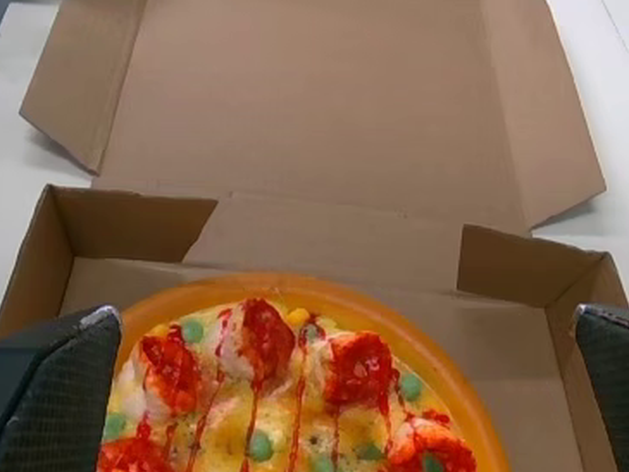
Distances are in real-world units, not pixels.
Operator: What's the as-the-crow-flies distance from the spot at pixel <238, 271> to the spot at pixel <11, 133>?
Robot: It comes to 13.9 cm.
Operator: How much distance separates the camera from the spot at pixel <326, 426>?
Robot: Approximately 24.6 cm.
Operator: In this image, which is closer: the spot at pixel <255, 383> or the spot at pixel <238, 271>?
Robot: The nearer one is the spot at pixel <255, 383>.
